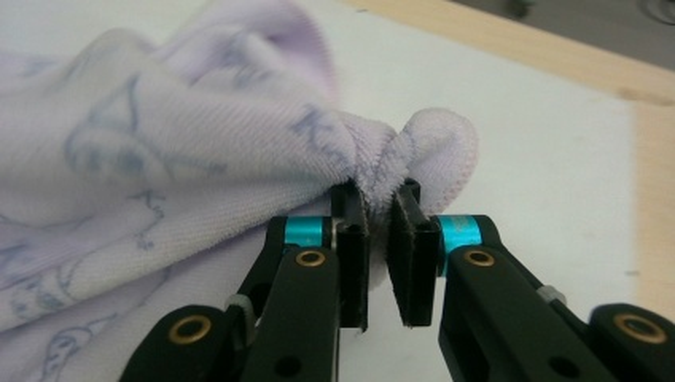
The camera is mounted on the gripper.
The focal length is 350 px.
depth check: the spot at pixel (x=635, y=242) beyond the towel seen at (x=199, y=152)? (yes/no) Yes.
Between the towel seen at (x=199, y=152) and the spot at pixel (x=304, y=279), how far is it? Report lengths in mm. 78 millimeters.
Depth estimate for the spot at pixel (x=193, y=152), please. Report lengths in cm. 12.3 centimeters.
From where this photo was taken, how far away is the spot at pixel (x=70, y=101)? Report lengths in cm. 15.6 centimeters.
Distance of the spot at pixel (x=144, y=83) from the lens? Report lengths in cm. 14.4 centimeters.
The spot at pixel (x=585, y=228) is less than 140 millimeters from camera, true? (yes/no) No.
